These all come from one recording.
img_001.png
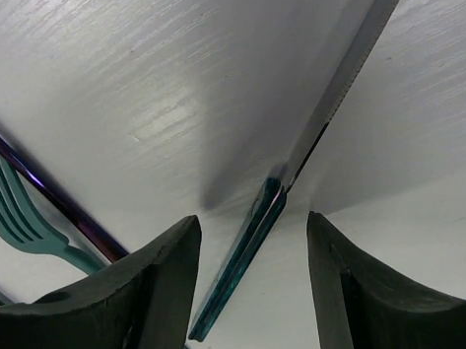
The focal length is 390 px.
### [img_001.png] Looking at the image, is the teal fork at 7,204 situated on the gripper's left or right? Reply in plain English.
For the teal fork at 7,204, it's left.

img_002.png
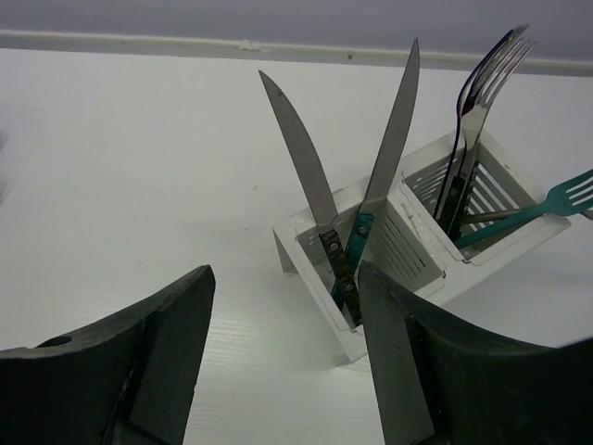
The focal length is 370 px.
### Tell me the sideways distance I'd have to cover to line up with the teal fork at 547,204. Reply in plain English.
Roughly 17.9 cm to the right.

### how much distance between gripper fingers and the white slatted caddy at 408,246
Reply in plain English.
15.5 cm away.

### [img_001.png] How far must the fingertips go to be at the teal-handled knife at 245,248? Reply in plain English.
The fingertips are 2.2 cm from the teal-handled knife at 245,248.

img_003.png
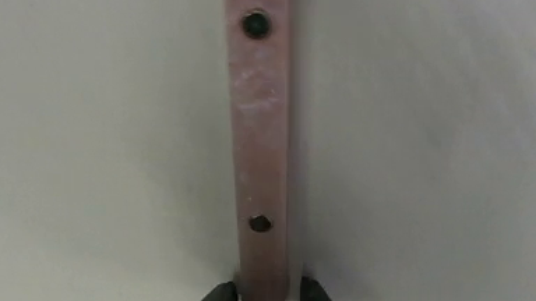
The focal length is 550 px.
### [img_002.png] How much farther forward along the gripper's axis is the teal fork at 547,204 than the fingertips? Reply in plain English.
9.1 cm forward.

